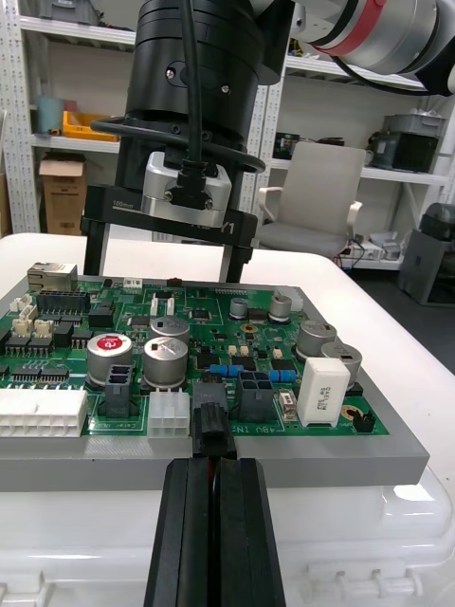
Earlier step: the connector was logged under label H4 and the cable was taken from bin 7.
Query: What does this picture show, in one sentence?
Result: A black gripper reaches towards the connectors along the near edge of a green circuit board, with a second robot arm behind it.
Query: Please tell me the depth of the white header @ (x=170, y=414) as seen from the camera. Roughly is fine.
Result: Around 5 in
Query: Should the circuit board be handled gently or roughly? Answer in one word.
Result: Gently
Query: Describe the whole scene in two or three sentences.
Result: A green circuit board full of capacitors and connectors sits on a grey base on a white table, with dark gripper fingers coming in from the bottom. Another robot arm with a black gripper stands over the far side of the board. Behind it are an office chair and white metal shelves holding boxes and equipment.
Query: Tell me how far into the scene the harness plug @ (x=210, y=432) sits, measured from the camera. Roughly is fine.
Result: Around 4 in
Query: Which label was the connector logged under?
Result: Label H4
